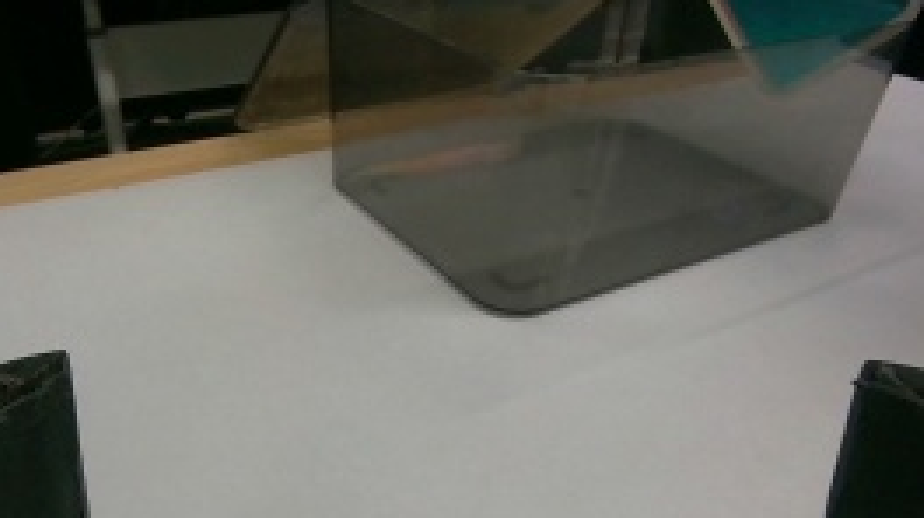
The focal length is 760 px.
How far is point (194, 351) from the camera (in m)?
0.29
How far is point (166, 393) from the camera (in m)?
0.27
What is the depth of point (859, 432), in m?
0.08
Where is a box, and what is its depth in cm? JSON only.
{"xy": [589, 166], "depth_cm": 28.1}
